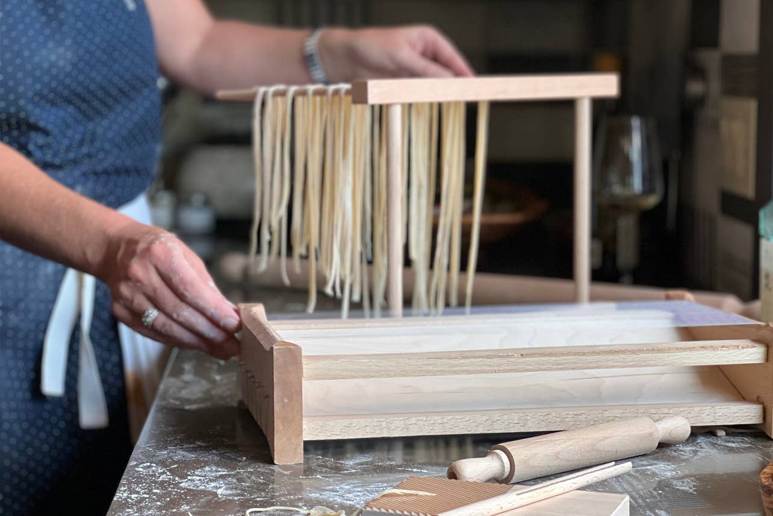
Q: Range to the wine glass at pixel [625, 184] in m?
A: ~1.90 metres.
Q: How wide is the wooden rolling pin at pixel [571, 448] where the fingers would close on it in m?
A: ~0.03 metres.
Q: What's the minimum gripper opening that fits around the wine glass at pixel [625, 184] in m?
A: ~0.10 metres.
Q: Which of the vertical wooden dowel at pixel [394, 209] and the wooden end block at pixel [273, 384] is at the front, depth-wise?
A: The wooden end block.
